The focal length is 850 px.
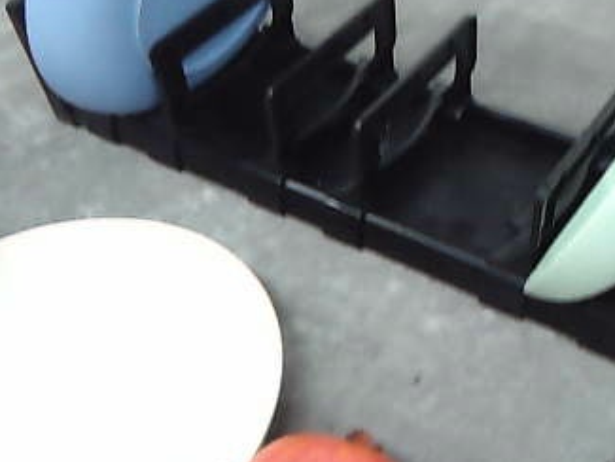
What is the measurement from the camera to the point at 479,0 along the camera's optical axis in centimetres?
57.5

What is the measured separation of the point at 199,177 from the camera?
0.49 m

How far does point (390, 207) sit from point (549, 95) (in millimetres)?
133

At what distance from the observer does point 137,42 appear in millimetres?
437

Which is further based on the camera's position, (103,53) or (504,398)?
(103,53)

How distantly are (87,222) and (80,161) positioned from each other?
86 mm

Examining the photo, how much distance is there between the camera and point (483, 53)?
533 millimetres

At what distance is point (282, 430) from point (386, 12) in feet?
0.75

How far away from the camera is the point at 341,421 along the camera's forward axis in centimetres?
36.5

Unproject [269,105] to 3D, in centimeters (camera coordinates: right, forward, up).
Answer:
(-1.7, 40.9, 5.8)

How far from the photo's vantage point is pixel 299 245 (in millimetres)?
442

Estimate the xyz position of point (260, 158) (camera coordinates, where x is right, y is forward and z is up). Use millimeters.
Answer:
(-24, 462, 38)

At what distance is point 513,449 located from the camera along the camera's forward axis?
340 millimetres

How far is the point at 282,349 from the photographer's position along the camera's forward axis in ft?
1.30

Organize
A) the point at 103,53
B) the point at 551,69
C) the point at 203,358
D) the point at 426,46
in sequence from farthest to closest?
the point at 426,46 → the point at 551,69 → the point at 103,53 → the point at 203,358

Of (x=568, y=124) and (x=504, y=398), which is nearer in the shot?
(x=504, y=398)

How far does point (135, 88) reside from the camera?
464mm

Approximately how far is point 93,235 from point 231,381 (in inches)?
4.28

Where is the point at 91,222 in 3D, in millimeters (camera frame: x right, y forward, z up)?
(-104, 439, 3)

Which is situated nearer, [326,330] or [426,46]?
[326,330]

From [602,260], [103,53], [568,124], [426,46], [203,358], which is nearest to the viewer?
[602,260]

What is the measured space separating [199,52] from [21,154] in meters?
0.12

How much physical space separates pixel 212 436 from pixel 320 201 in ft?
0.43
